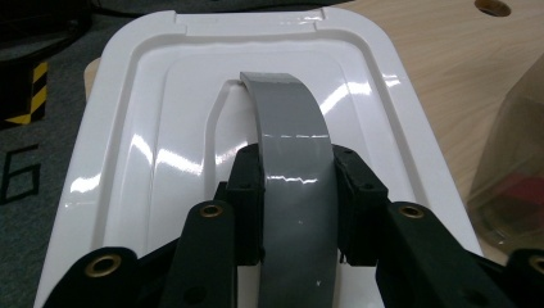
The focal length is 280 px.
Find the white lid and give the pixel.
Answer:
(148, 140)

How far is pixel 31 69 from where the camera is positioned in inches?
46.98

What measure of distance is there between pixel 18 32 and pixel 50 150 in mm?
685

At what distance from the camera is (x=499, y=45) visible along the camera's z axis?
36.6cm

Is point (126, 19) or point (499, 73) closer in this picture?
point (499, 73)

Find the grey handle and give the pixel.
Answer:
(295, 167)

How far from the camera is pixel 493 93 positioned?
1.042 ft

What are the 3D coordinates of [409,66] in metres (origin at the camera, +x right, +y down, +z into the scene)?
(0.167, -0.107, 0.337)

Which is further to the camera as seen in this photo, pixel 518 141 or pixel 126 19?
pixel 126 19

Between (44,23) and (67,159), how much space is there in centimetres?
76.8

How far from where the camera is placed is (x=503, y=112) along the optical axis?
29.8 centimetres

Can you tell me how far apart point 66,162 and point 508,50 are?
1.188 meters

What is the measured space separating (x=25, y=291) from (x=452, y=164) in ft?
3.342

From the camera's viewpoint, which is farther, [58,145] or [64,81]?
[64,81]

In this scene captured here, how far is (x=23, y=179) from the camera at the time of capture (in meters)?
0.906

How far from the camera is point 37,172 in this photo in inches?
36.33

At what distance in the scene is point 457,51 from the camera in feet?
1.166

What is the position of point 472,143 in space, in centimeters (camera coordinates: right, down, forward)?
(20.1, -1.1, 27.7)

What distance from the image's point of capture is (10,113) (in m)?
1.056
